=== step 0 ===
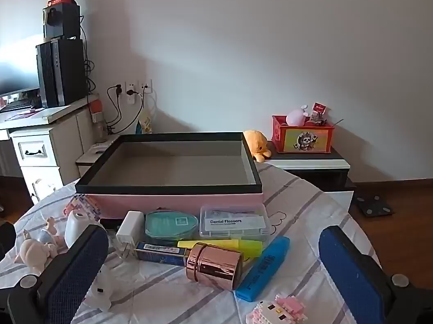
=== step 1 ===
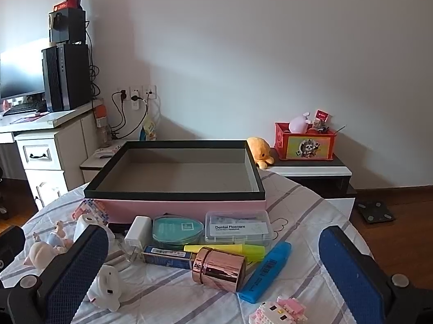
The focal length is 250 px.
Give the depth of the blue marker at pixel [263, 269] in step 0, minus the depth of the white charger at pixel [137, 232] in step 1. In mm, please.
-52 mm.
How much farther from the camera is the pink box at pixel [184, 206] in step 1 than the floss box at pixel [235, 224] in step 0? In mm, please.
51 mm.
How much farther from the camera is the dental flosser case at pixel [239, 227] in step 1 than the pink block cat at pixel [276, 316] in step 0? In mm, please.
137 mm.
